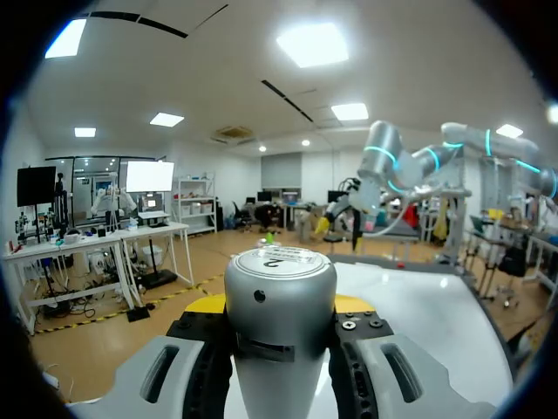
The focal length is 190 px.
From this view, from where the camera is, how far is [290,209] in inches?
224.95

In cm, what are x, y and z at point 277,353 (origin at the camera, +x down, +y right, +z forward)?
(5.8, -0.2, 6.2)

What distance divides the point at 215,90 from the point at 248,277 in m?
2.990

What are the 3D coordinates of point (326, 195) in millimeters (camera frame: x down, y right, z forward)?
(-602, 1301, 5450)

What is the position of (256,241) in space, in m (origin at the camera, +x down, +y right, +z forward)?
(0.586, -0.611, 4.213)

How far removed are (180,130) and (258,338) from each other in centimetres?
463.5

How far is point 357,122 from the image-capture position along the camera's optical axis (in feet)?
10.947

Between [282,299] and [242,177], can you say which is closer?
[282,299]

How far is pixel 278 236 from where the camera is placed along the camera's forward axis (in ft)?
15.159

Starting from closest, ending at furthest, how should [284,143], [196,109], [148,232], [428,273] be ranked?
[428,273] < [148,232] < [196,109] < [284,143]

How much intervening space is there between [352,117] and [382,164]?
330.9 cm

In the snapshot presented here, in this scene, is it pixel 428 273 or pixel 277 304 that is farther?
pixel 428 273

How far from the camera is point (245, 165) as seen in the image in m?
5.985

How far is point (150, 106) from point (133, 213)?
183.5 centimetres

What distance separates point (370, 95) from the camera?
217.7cm

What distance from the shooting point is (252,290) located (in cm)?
6.5

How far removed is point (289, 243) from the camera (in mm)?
3974

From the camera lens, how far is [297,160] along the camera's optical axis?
5687 millimetres

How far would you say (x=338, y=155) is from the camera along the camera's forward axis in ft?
16.857

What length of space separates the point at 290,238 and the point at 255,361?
428.1 cm

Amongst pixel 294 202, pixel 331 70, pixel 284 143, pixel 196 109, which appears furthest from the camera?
pixel 294 202

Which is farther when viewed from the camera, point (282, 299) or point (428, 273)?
point (428, 273)

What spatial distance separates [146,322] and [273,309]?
1.813 m
